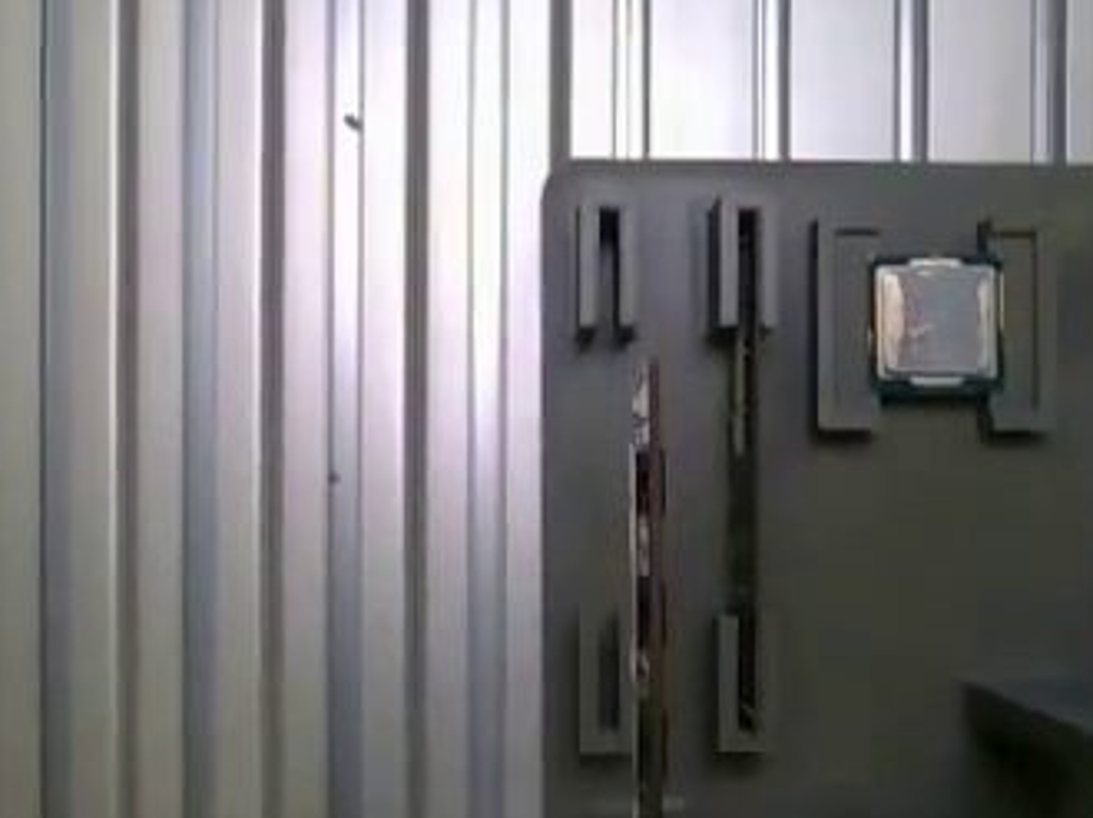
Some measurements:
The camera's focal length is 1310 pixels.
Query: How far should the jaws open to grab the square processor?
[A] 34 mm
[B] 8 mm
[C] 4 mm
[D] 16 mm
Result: [A] 34 mm
